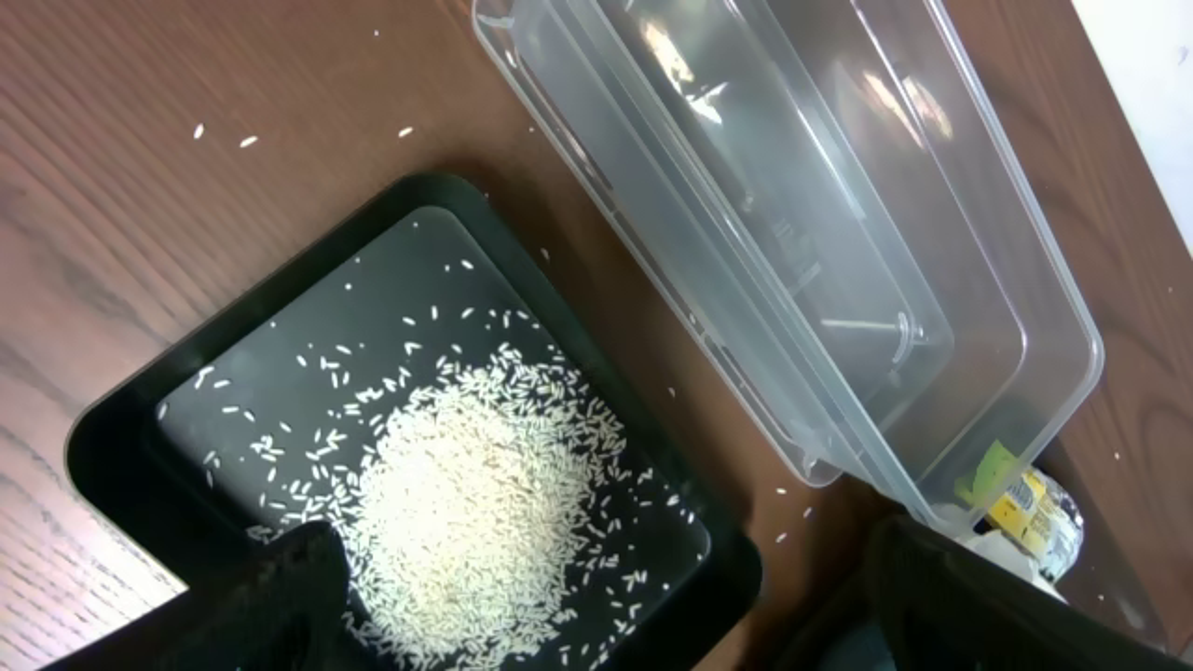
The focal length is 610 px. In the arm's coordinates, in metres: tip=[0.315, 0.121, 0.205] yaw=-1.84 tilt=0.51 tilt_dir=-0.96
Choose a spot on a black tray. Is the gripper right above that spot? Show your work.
Black tray: at (379, 271)
Where the gripper would land: (453, 375)
Error right in the picture ≈ -0.033 m
Error up in the picture ≈ 0.051 m
Picture right, in the arm's axes = (cos(yaw), sin(yaw)) = (cos(-1.84), sin(-1.84)) = (-0.266, -0.964)
Picture up, in the arm's axes = (-sin(yaw), cos(yaw)) = (0.964, -0.266)
Move = error right × picture right + error up × picture up = -0.033 × (-0.266, -0.964) + 0.051 × (0.964, -0.266) = (0.058, 0.018) m
Target = tip + move = (0.315, 0.121) + (0.058, 0.018) = (0.373, 0.139) m
Distance to move = √(0.058² + 0.018²) = 0.061 m
Lined up (within 0.02 m)? 0.061 ≥ 0.02, so no
